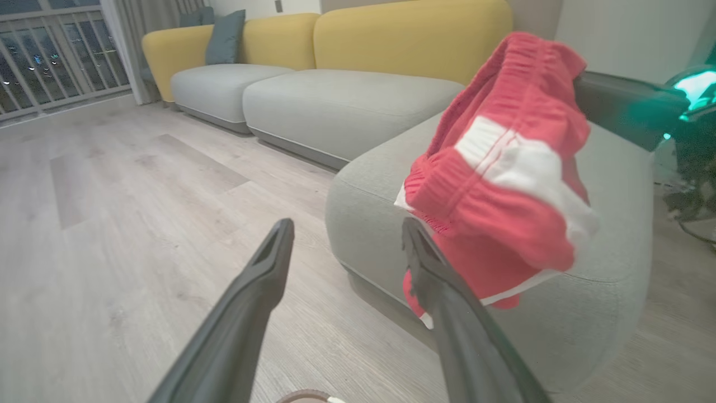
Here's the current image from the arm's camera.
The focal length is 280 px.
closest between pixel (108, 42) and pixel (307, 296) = pixel (307, 296)
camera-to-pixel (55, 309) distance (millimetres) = 765
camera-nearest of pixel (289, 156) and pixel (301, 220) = pixel (301, 220)
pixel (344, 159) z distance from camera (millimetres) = 1197
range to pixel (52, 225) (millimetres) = 1143
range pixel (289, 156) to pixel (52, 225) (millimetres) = 1111
